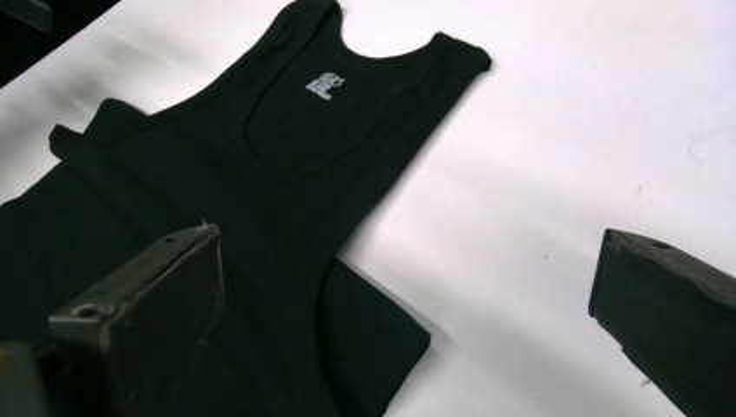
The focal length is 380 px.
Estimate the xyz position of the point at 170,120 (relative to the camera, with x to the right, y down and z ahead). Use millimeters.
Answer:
(-169, -75, 323)

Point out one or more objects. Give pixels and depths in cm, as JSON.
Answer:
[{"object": "vest", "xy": [261, 200], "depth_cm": 25.0}]

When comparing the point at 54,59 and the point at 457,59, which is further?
the point at 54,59

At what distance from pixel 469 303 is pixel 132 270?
157 mm

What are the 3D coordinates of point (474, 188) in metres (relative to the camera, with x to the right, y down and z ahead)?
(0.062, -0.012, 0.220)

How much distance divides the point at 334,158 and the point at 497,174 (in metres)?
0.104

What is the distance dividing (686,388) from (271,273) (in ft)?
0.614

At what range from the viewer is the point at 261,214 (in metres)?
0.244

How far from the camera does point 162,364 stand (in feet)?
0.216

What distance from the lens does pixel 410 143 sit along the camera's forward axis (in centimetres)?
24.5

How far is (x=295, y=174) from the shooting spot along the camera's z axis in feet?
0.836

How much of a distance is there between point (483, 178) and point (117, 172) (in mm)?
285

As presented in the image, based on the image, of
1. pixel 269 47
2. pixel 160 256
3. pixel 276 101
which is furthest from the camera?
pixel 269 47

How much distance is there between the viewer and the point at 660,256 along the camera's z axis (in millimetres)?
76

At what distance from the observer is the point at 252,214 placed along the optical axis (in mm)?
246

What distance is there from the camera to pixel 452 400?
0.554ft

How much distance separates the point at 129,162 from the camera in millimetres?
308

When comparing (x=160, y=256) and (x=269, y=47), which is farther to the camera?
(x=269, y=47)
